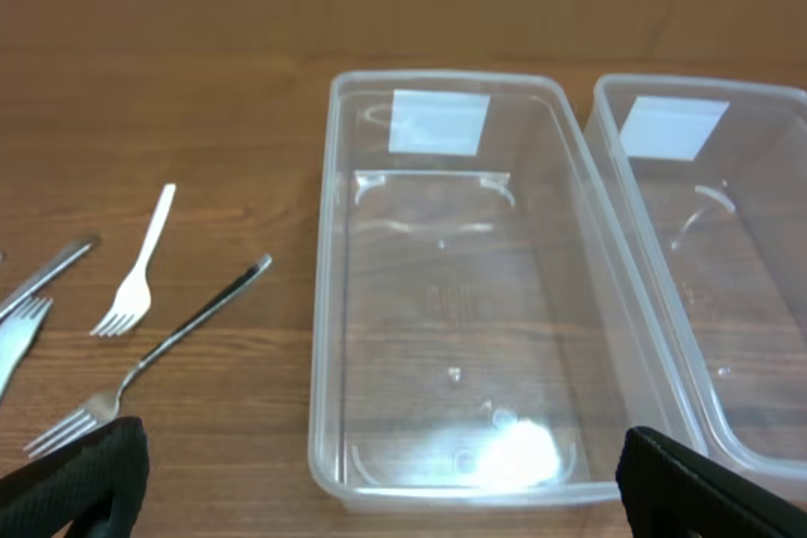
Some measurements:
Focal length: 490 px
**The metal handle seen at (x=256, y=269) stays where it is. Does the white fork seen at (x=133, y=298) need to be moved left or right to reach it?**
Right.

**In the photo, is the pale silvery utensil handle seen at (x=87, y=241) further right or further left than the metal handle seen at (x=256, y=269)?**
Left.

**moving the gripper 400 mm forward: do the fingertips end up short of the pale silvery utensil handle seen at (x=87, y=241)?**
No.

